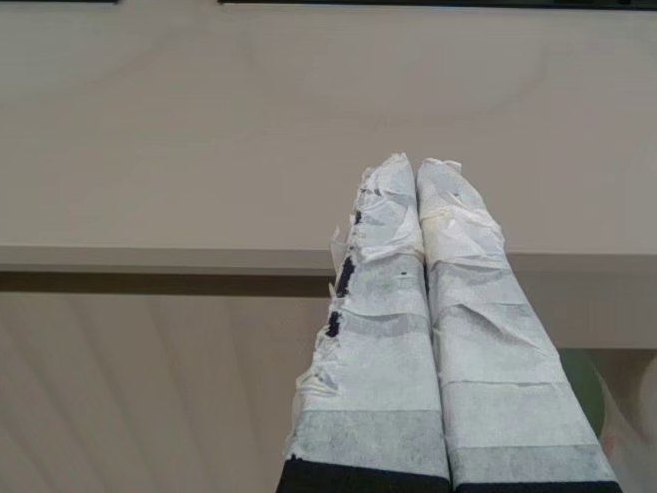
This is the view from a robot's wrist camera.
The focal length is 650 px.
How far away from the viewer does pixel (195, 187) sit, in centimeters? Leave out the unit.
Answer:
37.4
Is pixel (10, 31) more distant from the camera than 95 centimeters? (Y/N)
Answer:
N
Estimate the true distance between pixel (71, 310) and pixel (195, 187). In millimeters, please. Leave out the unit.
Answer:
97
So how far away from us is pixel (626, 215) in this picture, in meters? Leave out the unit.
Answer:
0.353
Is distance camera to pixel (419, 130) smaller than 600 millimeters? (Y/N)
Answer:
Y
